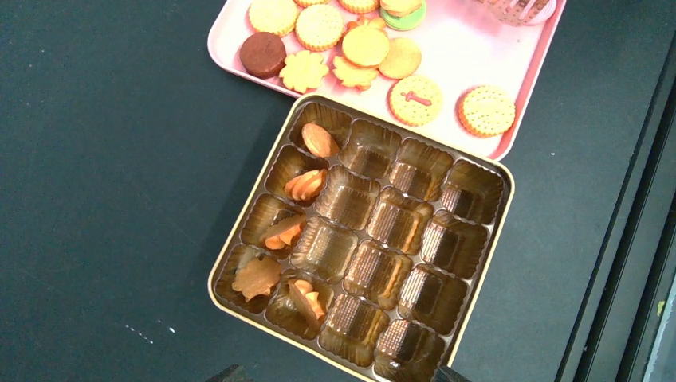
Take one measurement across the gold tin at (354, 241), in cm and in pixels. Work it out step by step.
Physical span ≈ 18.0 cm
Edge pixels: (247, 200), (479, 290)
Apparent span = √((479 − 247)² + (290 − 200)²) = 249 px
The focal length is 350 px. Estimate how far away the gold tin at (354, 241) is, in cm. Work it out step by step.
Depth = focal length × physical span / apparent span = 350 × 18.0 / 249 = 25.3 cm
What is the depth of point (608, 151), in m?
0.310
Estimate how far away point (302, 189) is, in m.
0.275
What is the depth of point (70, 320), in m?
0.307
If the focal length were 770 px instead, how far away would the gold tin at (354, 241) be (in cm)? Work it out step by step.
Depth = focal length × physical span / apparent span = 770 × 18.0 / 249 = 55.7 cm
